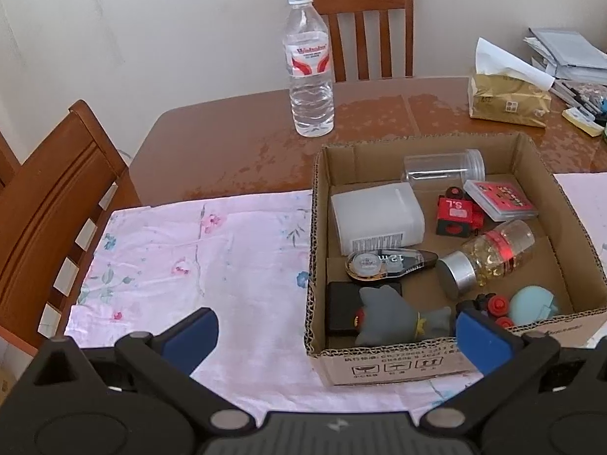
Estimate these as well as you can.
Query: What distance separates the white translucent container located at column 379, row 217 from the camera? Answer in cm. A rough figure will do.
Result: roughly 35 cm
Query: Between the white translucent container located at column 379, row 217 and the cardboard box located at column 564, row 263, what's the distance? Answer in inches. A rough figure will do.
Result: roughly 8 in
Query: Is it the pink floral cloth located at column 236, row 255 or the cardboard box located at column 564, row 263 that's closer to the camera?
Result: the cardboard box
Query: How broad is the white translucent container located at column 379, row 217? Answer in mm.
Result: roughly 83 mm
